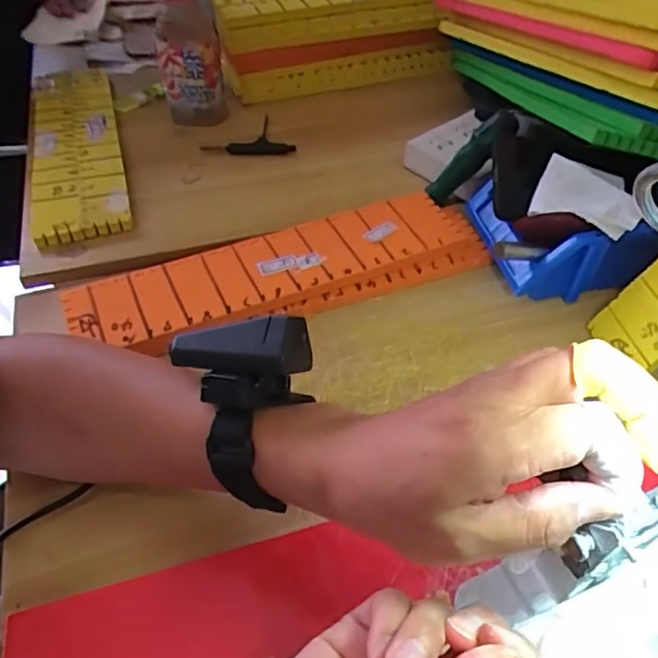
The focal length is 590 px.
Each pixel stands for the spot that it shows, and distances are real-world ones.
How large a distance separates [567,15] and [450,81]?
18.9 centimetres

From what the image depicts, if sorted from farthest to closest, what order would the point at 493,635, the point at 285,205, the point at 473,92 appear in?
the point at 473,92
the point at 285,205
the point at 493,635

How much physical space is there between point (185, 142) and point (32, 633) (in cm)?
53.4

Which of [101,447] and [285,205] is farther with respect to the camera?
[285,205]

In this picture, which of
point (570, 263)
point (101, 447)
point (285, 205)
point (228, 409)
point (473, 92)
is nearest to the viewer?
point (228, 409)

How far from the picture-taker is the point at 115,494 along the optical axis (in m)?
0.407

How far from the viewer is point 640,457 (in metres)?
0.225

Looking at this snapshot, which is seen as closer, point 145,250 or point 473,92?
point 145,250

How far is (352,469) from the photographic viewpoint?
0.261 m

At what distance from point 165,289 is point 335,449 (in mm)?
284

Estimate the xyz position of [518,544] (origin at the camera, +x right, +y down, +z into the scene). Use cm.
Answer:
(7.4, 8.4, 22.8)

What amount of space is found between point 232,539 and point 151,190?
0.410 meters

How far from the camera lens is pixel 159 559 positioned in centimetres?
38.1

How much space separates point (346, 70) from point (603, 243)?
48.7 cm

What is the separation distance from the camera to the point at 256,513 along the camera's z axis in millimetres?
390

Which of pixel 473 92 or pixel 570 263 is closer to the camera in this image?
pixel 570 263

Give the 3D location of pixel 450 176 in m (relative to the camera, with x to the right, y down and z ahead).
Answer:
(0.119, -0.150, 0.575)

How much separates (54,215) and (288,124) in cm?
31.1

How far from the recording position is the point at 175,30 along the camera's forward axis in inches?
26.20

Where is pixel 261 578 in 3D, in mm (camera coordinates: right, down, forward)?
(-42, 156, 367)

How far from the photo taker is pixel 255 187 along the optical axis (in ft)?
2.134

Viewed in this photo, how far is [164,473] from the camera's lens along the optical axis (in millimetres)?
341

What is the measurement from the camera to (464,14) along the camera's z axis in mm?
684
